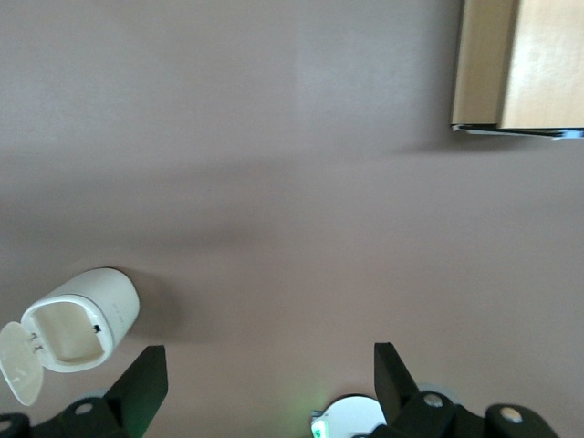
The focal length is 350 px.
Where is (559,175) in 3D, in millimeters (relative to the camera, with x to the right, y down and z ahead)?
(460, -77, 607)

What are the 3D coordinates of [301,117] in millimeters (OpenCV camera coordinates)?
(9, -169, 579)

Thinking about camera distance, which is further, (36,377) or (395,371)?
(36,377)

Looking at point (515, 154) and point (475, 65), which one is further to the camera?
point (515, 154)

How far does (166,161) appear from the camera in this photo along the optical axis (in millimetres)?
599

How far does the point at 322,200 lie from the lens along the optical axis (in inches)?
24.35

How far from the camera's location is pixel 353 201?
24.37 inches

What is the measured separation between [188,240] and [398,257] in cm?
38.6

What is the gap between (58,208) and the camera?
2.037ft

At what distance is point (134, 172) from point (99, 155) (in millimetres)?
64

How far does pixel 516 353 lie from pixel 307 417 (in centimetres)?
45.3

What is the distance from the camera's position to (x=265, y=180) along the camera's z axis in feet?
2.00

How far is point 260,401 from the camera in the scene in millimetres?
741

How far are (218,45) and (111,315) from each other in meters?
0.46

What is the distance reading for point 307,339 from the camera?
698 millimetres

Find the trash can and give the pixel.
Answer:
[84,319]

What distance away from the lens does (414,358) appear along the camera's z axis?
2.330 ft
